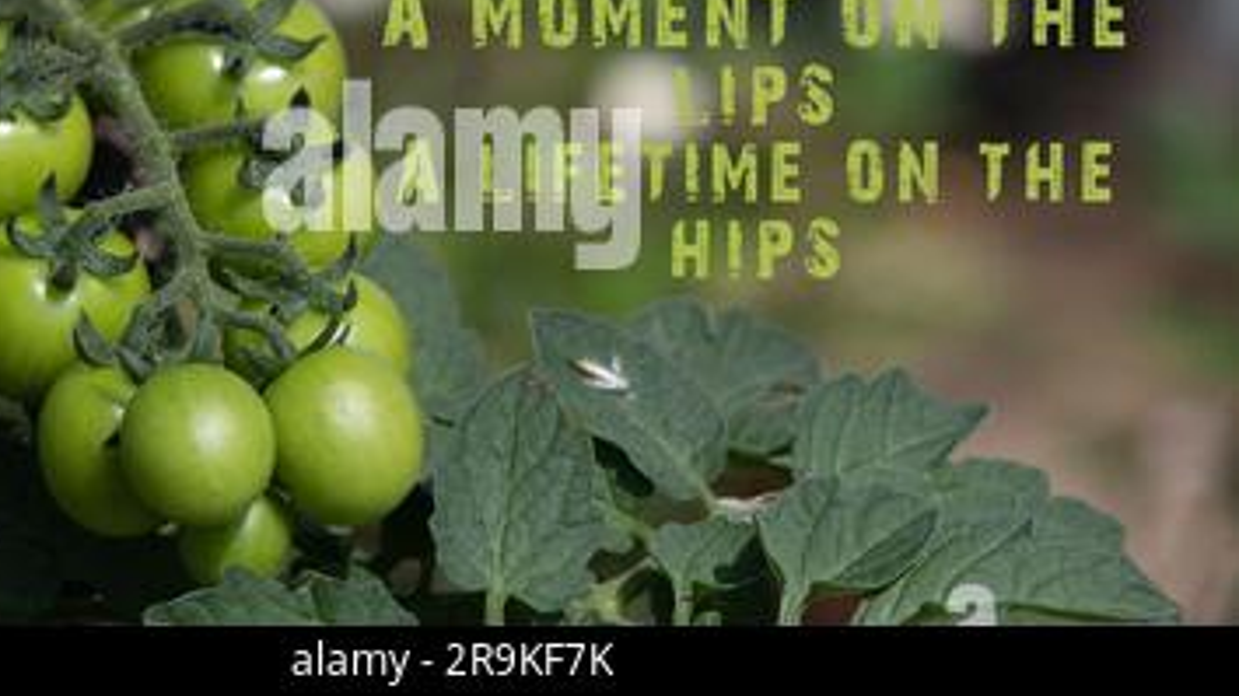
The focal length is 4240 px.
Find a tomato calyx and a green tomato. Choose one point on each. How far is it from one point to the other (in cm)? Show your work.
Tomato calyx: pixel (68, 243), depth ≈ 61.5 cm
Green tomato: pixel (253, 85), depth ≈ 63.0 cm
Offset in the image plane ≈ 3.5 cm
Depth offset = 63.0 − 61.5 = 1.5 cm
Straight-line distance = √(offset in the image plane² + depth offset²) = √(3.5² + 1.5²) = 3.8 cm
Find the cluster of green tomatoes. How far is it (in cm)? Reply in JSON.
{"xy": [47, 295], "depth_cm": 61.7}
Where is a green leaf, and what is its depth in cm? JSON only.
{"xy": [1020, 557], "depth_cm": 62.9}
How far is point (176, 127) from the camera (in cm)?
63.2
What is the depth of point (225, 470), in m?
0.600
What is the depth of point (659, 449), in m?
0.664
